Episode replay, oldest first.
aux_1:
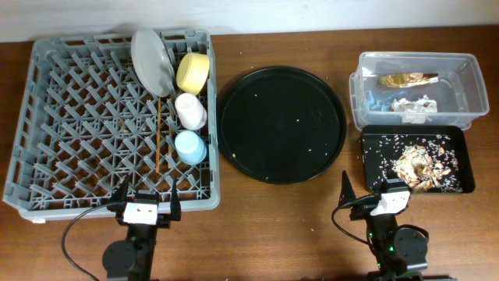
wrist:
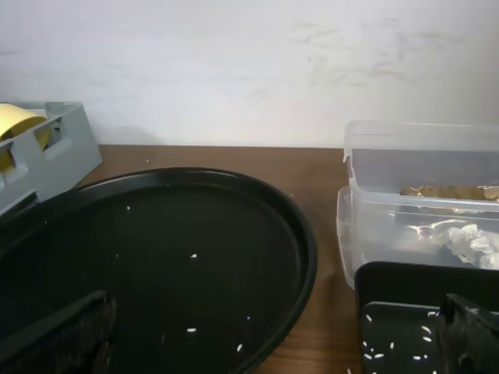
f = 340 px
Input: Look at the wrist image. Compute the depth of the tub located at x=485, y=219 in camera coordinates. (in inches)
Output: 9.8 inches
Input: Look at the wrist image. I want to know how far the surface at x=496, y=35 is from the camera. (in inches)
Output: 18.6 inches
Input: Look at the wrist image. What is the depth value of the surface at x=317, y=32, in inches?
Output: 20.5 inches
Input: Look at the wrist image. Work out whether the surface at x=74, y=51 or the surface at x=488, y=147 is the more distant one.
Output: the surface at x=74, y=51
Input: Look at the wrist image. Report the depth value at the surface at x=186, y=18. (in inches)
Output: 21.5 inches
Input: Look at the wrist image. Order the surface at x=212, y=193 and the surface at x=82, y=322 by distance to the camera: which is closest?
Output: the surface at x=82, y=322
